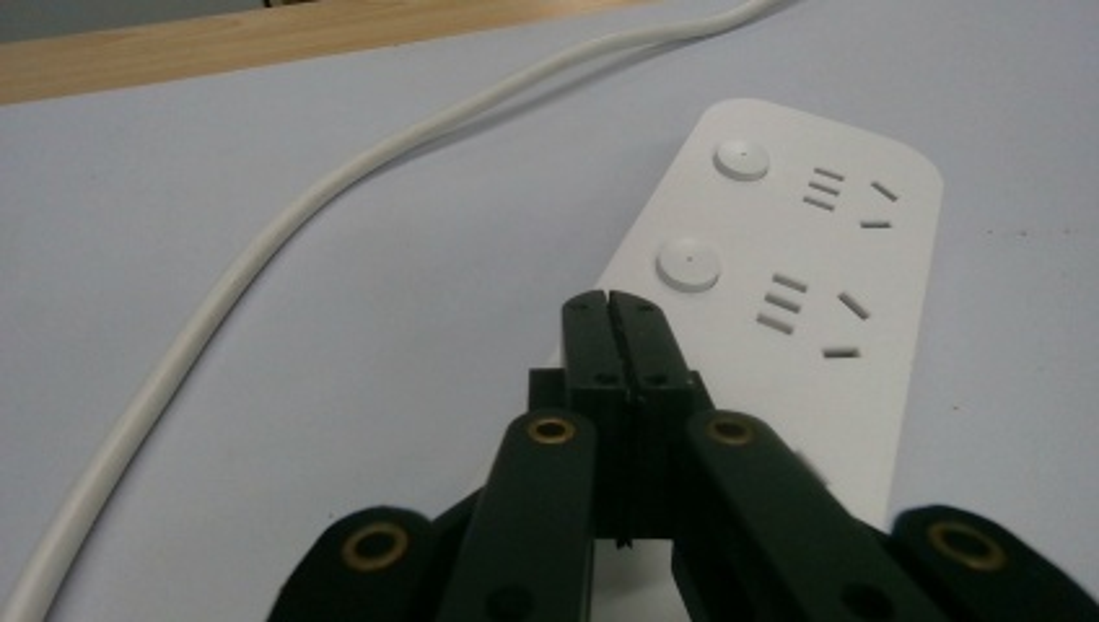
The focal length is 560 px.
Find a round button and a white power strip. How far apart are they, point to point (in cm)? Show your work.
Round button: pixel (688, 263), depth: about 12.8 cm
White power strip: pixel (776, 247), depth: about 13.4 cm
Gap in the image plane: about 2.3 cm
Depth gap = 13.4 - 12.8 = 0.6 cm
Distance = sqrt(gap in the image plane^2 + depth gap^2) = sqrt(2.3^2 + 0.6^2) = 2.4 cm
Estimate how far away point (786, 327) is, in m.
0.12
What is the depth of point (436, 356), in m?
0.15
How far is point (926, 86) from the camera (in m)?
0.23
